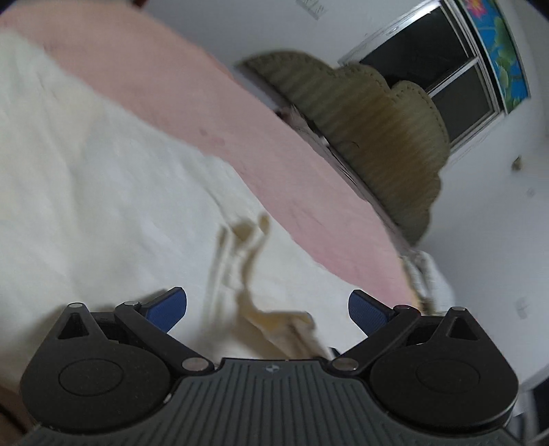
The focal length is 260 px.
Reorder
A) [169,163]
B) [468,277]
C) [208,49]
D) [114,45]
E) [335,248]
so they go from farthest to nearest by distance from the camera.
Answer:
[468,277]
[208,49]
[335,248]
[114,45]
[169,163]

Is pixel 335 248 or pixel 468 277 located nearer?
pixel 335 248

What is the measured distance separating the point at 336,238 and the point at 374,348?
433mm

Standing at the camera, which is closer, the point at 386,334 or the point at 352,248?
the point at 386,334

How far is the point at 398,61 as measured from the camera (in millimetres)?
1229

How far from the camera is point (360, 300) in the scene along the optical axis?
0.123 m

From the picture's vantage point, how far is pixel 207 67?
1.549 feet

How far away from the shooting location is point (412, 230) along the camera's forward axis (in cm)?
210.0

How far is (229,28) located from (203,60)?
92.5cm

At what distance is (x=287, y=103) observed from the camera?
135.6 cm

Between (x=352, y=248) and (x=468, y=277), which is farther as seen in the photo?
(x=468, y=277)

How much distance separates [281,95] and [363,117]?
52.2cm

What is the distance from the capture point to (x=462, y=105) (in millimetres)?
1362

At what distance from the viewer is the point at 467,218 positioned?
6.298ft

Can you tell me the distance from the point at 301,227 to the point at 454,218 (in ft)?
7.883

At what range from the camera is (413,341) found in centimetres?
7.8

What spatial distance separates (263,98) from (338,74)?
464 mm

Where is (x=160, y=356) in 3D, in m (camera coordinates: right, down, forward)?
(-0.034, 0.038, 0.065)

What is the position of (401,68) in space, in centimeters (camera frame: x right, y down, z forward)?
(83.6, -106.8, 125.7)

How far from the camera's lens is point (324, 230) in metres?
0.465

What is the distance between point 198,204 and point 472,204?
8.695 ft

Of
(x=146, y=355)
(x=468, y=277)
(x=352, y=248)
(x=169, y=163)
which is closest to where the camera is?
(x=146, y=355)

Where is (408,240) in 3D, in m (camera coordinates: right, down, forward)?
(1.284, 0.082, 2.177)
